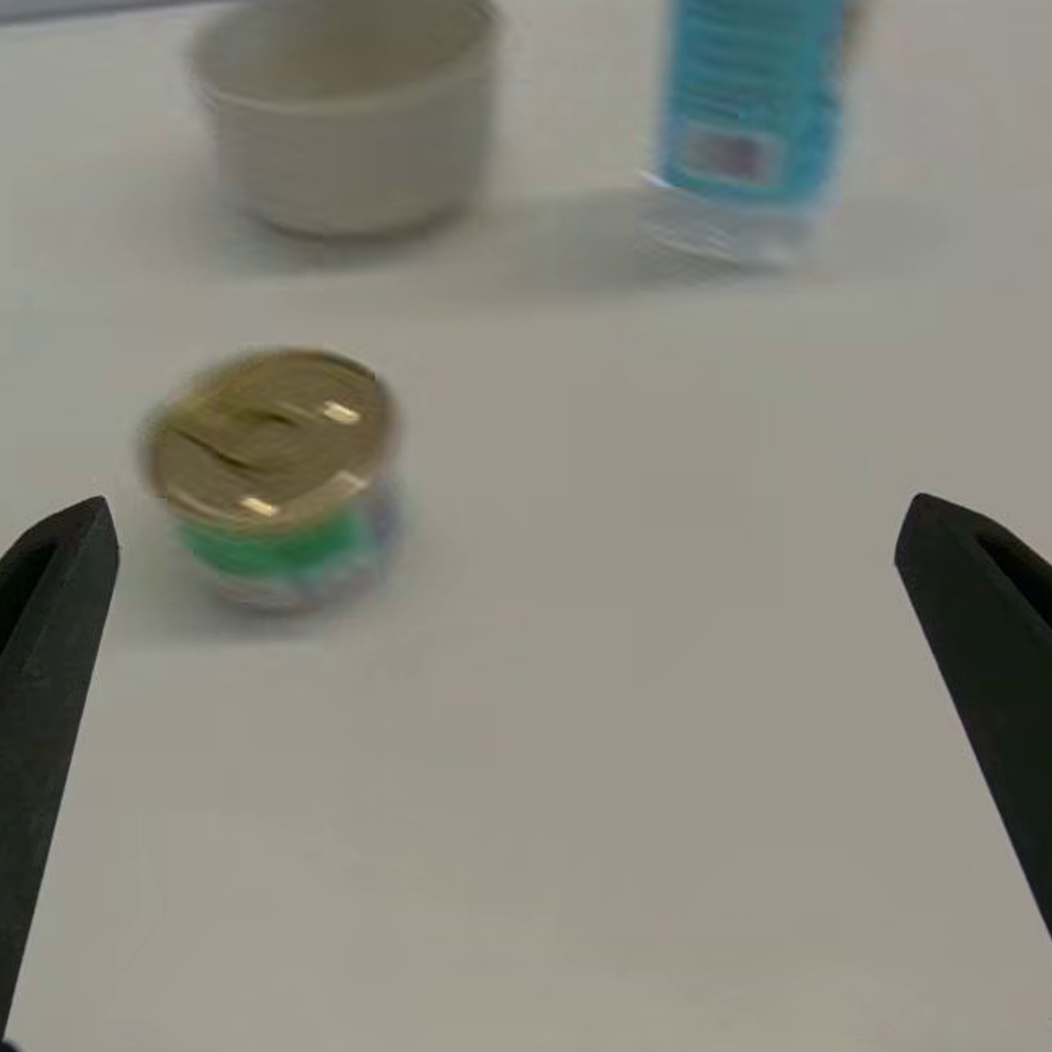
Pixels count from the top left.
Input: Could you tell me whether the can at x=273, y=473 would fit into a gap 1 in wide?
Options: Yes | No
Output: No
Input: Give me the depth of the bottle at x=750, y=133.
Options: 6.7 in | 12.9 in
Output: 12.9 in
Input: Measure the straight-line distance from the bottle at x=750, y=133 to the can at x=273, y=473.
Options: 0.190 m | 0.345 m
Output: 0.190 m
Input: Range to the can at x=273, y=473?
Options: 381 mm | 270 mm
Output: 270 mm
